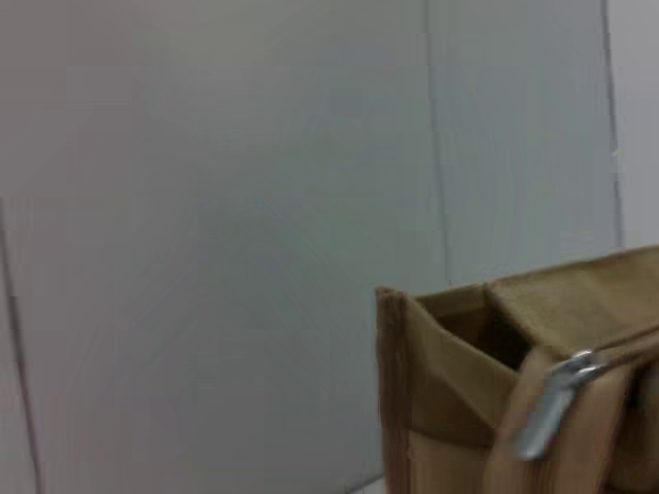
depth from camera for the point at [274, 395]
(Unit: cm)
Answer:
50 cm
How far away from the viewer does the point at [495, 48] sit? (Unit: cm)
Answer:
66 cm
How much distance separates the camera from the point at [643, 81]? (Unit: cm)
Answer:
77 cm
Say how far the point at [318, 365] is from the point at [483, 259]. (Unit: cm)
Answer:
24 cm
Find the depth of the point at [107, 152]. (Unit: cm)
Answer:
40 cm
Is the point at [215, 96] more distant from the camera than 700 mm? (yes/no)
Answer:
No
